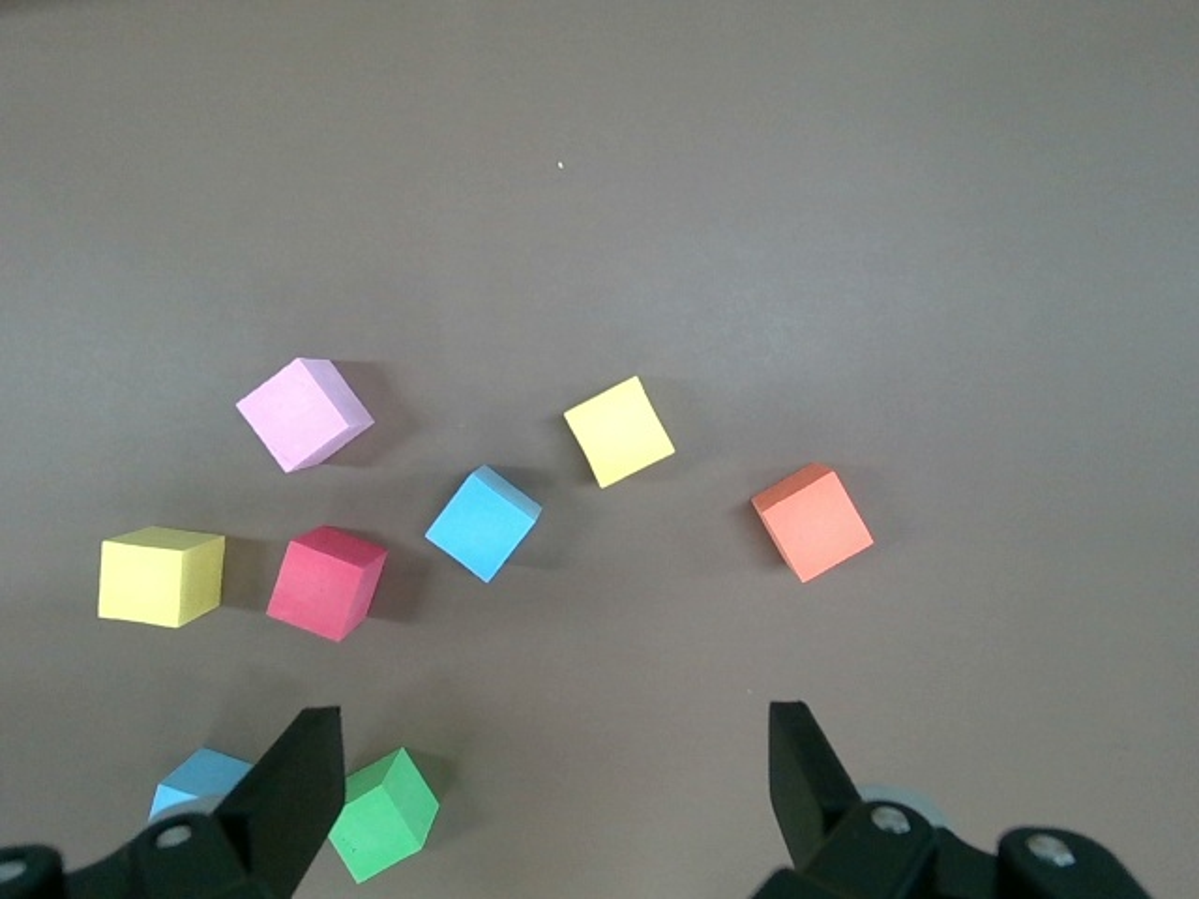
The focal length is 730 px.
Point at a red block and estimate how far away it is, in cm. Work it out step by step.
Location: (330, 570)
Edges: (309, 629), (345, 533)
Apparent size = sqrt((345 - 309)**2 + (629 - 533)**2) = 103 px
Real size ~ 7.8 cm
Depth = focal length * real size / apparent size = 730 * 7.8 / 103 = 55.3 cm
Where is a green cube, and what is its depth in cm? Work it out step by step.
Location: (388, 813)
Edges: (357, 773), (404, 856)
Apparent size = sqrt((404 - 357)**2 + (856 - 773)**2) = 95 px
Real size ~ 7.6 cm
Depth = focal length * real size / apparent size = 730 * 7.6 / 95 = 58.4 cm
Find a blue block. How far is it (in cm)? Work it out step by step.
Location: (489, 515)
Edges: (452, 498), (516, 546)
Apparent size = sqrt((516 - 452)**2 + (546 - 498)**2) = 80 px
Real size ~ 5.9 cm
Depth = focal length * real size / apparent size = 730 * 5.9 / 80 = 53.8 cm
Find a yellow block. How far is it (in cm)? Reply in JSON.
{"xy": [160, 572], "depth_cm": 54.1}
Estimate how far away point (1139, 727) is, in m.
0.596
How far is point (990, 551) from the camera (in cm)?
58.6
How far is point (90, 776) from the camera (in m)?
0.620
